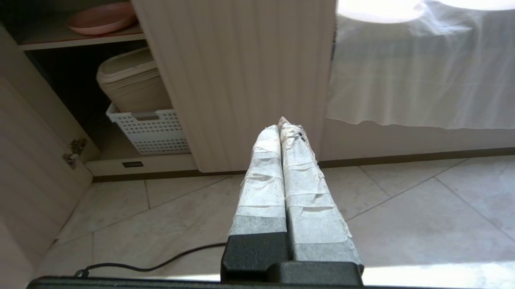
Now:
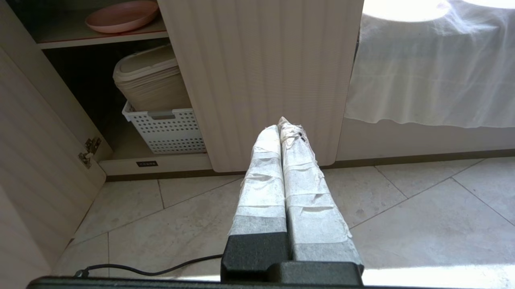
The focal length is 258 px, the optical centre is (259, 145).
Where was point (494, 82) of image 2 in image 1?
[472, 83]
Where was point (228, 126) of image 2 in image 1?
[210, 126]
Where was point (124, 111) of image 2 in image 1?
[108, 112]
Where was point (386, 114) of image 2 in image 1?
[367, 115]
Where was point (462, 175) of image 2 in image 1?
[445, 175]
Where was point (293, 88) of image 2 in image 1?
[272, 89]
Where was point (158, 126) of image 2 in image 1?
[143, 127]
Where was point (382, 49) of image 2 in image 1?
[359, 50]
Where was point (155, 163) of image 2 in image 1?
[141, 164]
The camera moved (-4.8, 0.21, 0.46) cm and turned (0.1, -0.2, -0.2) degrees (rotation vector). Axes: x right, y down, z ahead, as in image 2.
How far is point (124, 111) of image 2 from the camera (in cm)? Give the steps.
Same point in image 1: (108, 112)
Lens distortion: small
With the camera's turn undone = (108, 112) rotated by (-0.1, 0.2, 0.2) degrees = (109, 112)
Disparity in x = 109 - 124 = -15 px
Pixels from centre = 109 - 259 = -150 px
Depth = (focal length * move right - pixels from centre * move ahead) / disparity = (258 * (-4.8) - (-150) * 0.46) / (-15) = (-1238.4 - (-69)) / (-15) = -1169.4 / (-15) = 78.0 cm
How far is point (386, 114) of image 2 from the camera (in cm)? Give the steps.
Same point in image 1: (367, 115)
Lens distortion: small
With the camera's turn undone = (367, 115) rotated by (-0.1, 0.2, 0.2) degrees = (368, 116)
Disparity in x = 368 - 386 = -18 px
Pixels from centre = 368 - 259 = 109 px
Depth = (focal length * move right - pixels from centre * move ahead) / disparity = (258 * (-4.8) - 109 * 0.46) / (-18) = (-1238.4 - 50.14) / (-18) = -1288.54 / (-18) = 71.6 cm
